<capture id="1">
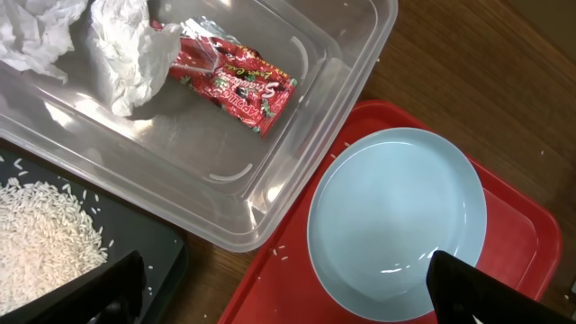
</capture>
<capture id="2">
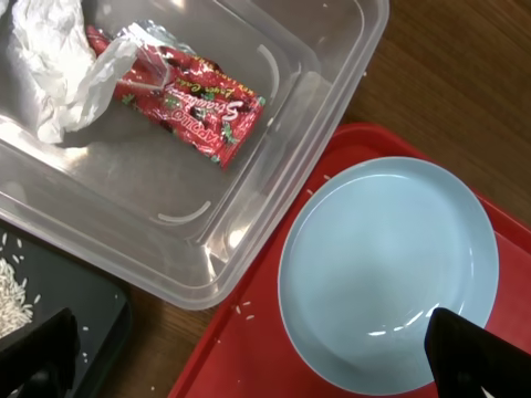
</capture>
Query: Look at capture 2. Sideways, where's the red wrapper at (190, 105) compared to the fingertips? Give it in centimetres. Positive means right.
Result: -4.2
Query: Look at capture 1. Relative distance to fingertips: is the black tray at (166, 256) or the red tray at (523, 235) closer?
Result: black tray
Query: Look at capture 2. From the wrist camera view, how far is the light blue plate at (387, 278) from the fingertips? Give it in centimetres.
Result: 22.9
